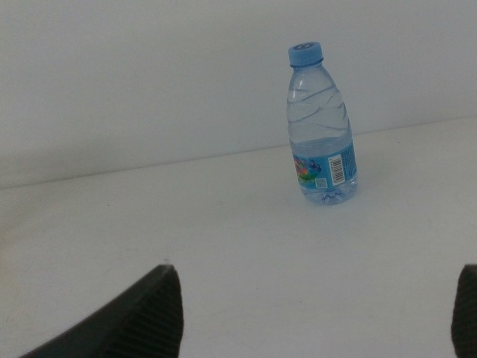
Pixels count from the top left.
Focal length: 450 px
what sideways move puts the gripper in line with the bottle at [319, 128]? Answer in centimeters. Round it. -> 2 centimeters right
